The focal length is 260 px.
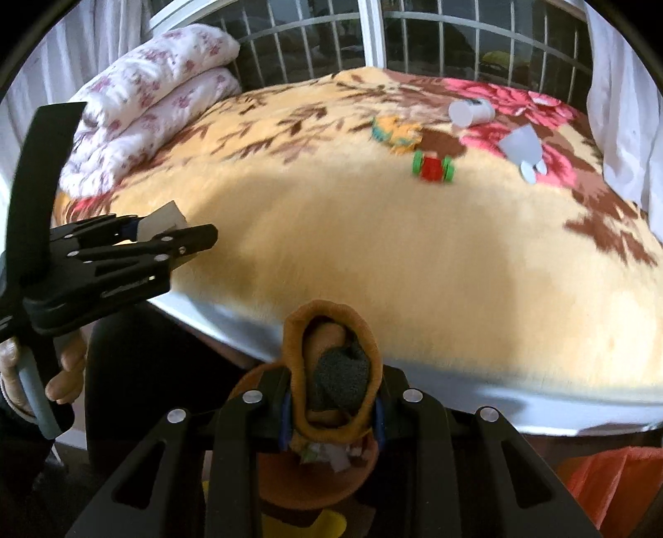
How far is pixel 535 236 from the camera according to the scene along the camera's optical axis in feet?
0.49

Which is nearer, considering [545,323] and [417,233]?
[545,323]

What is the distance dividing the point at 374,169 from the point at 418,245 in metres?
0.12

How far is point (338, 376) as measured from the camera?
0.287 feet

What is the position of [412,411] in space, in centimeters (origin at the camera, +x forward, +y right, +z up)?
(7.0, 2.5, -3.9)

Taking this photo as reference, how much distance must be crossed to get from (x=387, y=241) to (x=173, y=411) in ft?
0.48

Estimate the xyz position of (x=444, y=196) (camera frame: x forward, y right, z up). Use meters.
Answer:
(0.188, 0.091, 0.075)

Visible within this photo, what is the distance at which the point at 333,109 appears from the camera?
0.37 m

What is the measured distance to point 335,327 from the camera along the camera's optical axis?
10.0cm

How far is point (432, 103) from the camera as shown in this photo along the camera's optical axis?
0.37 metres

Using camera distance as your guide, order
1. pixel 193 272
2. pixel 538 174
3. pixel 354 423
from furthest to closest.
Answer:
pixel 538 174 → pixel 193 272 → pixel 354 423

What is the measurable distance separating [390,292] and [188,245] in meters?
0.13

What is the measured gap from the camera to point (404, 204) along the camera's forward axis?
18.1cm

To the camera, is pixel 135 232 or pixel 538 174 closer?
pixel 135 232

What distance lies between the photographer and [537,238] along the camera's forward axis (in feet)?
0.48

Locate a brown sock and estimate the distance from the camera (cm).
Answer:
[331, 372], 8.9 cm

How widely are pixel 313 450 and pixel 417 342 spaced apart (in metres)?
0.43

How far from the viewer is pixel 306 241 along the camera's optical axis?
0.561 feet
